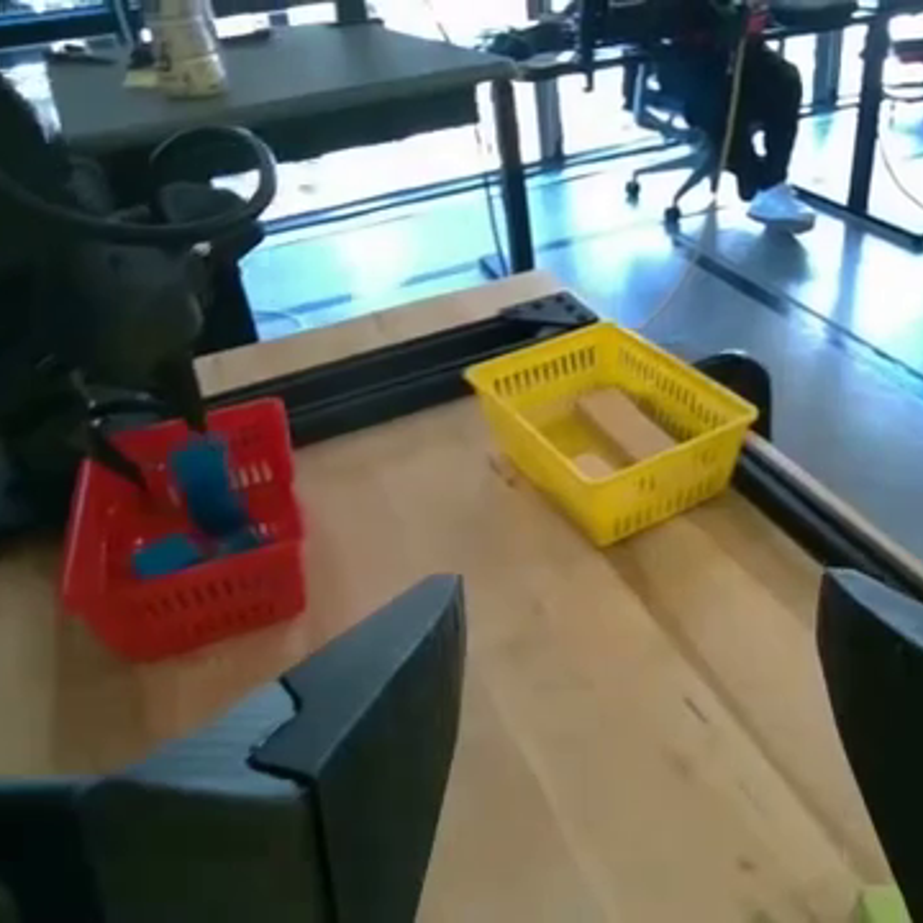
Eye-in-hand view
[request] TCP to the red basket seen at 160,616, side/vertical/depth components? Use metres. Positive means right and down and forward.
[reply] (-0.211, 0.154, 0.254)
